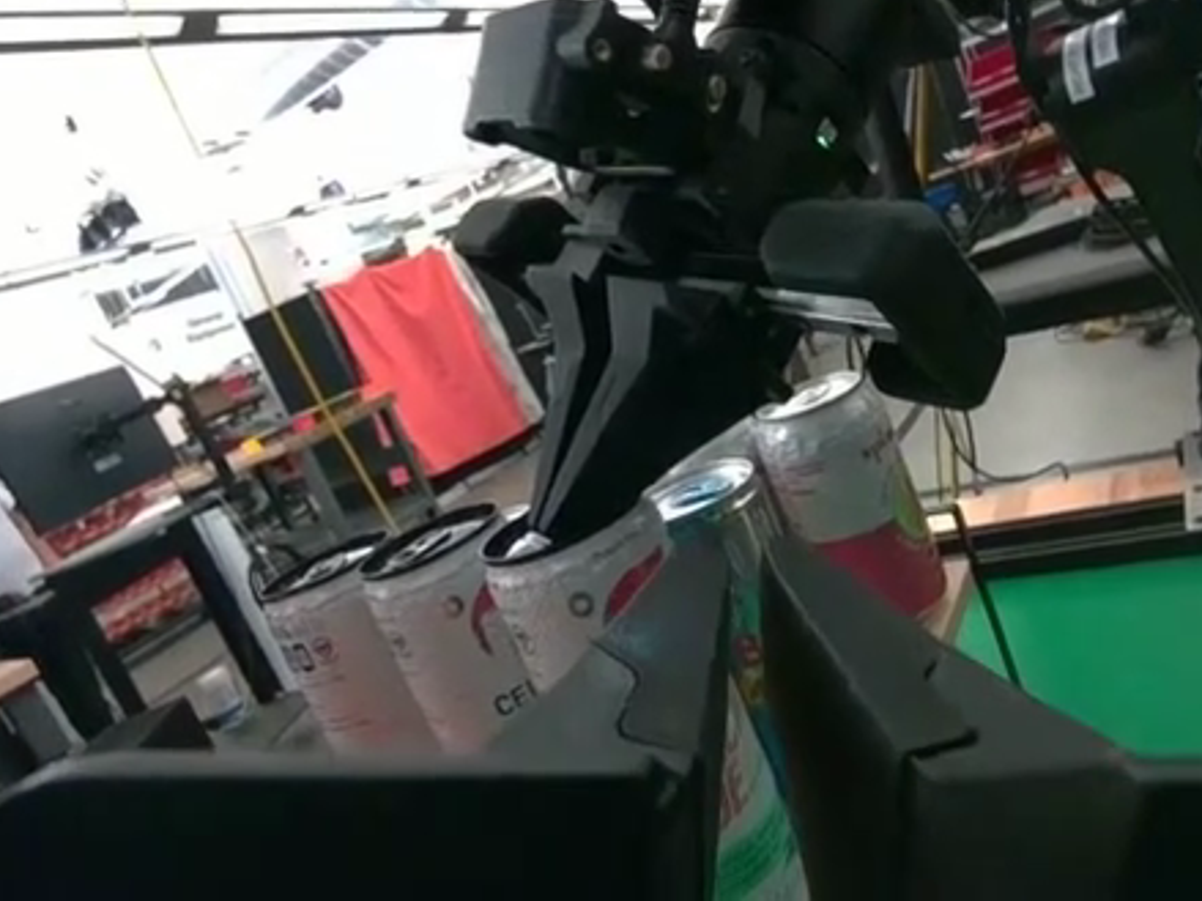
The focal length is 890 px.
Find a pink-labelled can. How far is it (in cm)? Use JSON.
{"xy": [565, 590], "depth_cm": 24.4}
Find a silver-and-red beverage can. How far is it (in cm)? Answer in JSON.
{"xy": [439, 617], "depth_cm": 29.2}
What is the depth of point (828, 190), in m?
0.27
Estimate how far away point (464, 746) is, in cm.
30.4
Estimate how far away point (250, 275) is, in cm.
492.9
